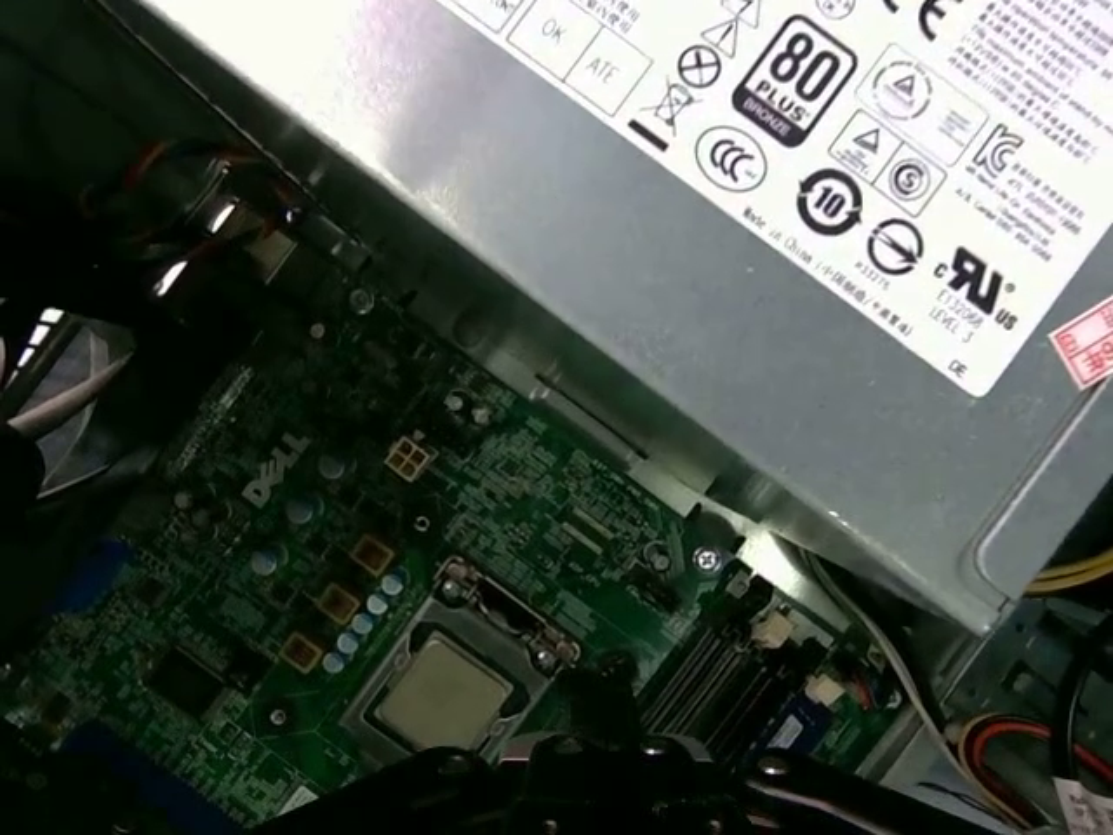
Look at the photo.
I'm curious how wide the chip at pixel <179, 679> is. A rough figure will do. ~2 cm.
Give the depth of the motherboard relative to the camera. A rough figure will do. ~21 cm.
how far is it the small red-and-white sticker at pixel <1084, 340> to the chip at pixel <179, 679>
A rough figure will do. ~24 cm.
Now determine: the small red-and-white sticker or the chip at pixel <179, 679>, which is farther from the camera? The chip.
